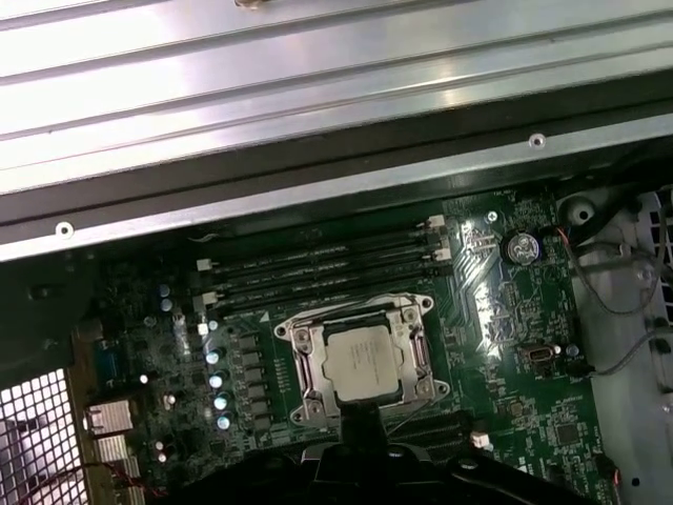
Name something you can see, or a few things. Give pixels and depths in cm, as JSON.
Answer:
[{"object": "chip", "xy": [361, 364], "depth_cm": 25.9}]

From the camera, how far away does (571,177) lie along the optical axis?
0.882ft

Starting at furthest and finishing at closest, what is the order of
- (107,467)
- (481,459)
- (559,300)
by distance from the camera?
(559,300)
(107,467)
(481,459)

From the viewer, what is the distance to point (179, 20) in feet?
0.949

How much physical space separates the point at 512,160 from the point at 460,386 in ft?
0.612

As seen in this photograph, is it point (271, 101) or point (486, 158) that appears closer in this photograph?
point (486, 158)

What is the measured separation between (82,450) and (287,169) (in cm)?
21.6

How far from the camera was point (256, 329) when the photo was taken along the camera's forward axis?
0.265m

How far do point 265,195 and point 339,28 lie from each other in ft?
0.739

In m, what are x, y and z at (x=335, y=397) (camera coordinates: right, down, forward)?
(-0.001, 0.087, 0.259)

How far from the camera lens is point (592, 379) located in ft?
0.903

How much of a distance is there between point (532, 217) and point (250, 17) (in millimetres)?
237

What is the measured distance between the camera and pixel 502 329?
0.267 m

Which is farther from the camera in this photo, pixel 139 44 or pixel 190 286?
pixel 139 44

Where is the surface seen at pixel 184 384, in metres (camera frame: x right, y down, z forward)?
(-0.097, 0.081, 0.264)

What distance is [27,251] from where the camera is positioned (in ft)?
0.385

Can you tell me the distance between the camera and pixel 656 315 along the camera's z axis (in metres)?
0.277

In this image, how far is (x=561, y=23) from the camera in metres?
0.290
